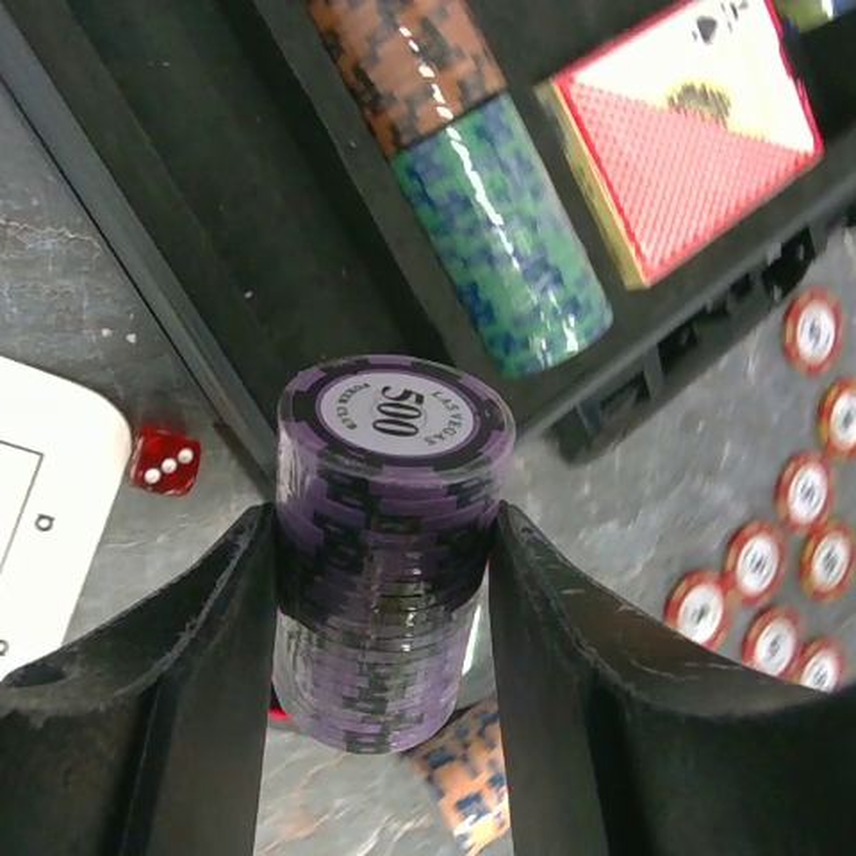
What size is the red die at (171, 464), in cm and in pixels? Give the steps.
Physical size: about 1.8 cm
Opposite edges: (134, 454), (196, 471)
Size in pixels = sqrt((196 - 134)^2 + (471 - 454)^2) = 64 px
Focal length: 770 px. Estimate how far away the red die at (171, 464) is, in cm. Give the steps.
Distance = focal length * physical size / size in pixels = 770 * 1.8 / 64 = 21.7 cm
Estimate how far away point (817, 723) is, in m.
0.033
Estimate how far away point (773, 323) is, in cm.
34.9
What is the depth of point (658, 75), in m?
0.226
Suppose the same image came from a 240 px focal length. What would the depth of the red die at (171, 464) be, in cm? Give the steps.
Distance = focal length * physical size / size in pixels = 240 * 1.8 / 64 = 6.8 cm
